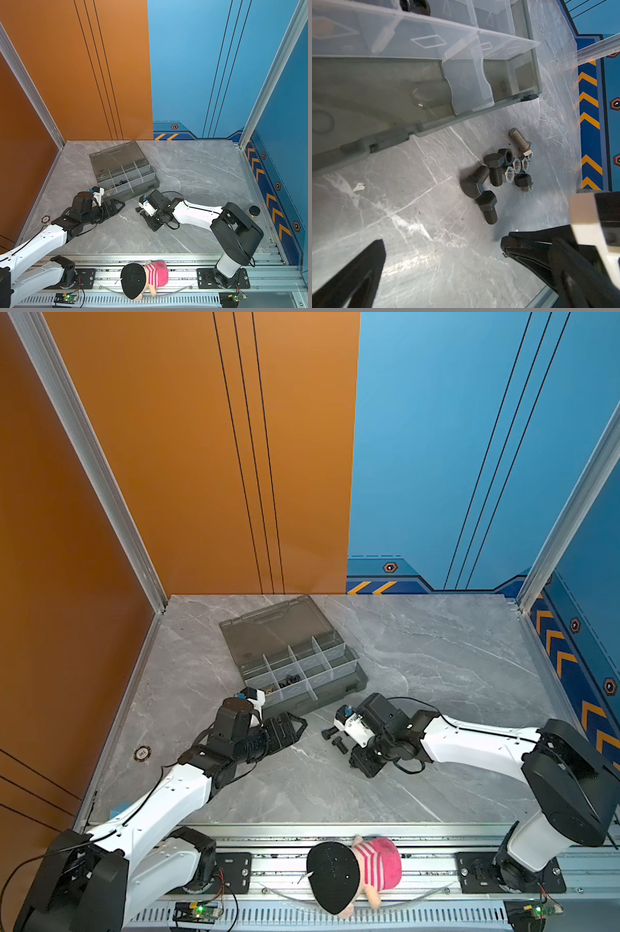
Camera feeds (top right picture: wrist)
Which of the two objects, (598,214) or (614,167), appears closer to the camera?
(598,214)

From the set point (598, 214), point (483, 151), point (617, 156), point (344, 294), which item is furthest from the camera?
point (617, 156)

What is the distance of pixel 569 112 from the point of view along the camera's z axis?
1.794ft

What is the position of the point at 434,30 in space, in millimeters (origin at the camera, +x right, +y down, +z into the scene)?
(-23, -84, 124)

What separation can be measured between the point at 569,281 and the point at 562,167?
447 mm

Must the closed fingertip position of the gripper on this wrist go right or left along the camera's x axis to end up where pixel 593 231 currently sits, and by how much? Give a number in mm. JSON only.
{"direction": "right", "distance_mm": 99}

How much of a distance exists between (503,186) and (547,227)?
0.199 meters

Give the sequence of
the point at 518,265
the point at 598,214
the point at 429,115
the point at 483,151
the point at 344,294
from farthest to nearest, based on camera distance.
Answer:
the point at 518,265 → the point at 483,151 → the point at 429,115 → the point at 598,214 → the point at 344,294

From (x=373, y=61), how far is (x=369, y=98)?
0.097 feet

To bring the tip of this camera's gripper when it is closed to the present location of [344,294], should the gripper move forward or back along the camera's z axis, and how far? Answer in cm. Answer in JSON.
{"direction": "back", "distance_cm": 2.7}

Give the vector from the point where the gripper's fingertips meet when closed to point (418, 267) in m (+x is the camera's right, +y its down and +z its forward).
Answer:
(-0.045, 0.050, 0.070)

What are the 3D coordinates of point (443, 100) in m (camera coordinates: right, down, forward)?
(-0.025, -0.056, 0.190)

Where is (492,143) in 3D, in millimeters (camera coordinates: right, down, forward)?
(39, -14, 254)

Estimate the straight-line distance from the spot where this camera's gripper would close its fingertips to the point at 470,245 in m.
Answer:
0.132

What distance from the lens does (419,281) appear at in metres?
0.165

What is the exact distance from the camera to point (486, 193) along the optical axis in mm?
221

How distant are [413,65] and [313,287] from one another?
0.578ft

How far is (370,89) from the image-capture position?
14.0cm

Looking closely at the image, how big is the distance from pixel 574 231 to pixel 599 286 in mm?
92

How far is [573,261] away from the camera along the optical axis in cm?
7.8

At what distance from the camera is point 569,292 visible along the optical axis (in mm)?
82

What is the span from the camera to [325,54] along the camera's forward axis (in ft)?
0.379

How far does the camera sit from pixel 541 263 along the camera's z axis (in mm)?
202

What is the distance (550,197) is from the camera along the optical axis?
0.402m

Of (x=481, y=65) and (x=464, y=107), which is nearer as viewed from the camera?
(x=481, y=65)

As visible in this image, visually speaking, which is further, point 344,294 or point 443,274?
point 443,274

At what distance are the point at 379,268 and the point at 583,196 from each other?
0.532 ft
